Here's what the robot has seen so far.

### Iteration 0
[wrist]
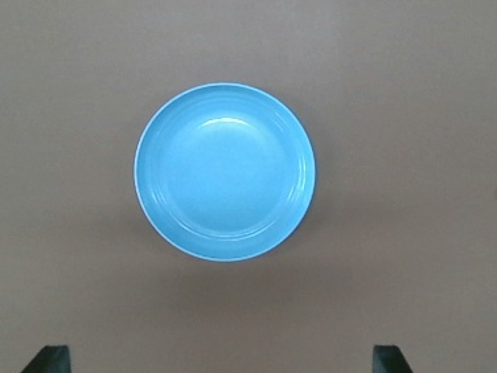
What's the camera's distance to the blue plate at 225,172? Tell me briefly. The depth is 58.1 cm.
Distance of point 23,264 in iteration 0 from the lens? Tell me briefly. Approximately 60.4 cm.

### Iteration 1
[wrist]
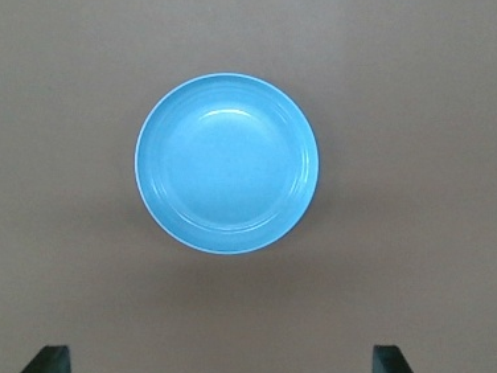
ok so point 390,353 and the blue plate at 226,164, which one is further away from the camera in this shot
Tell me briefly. The blue plate at 226,164, it's more distant.
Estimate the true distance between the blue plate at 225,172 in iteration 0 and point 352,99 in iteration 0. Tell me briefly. About 16.5 cm apart.
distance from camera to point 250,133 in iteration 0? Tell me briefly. It's about 57.5 cm away.
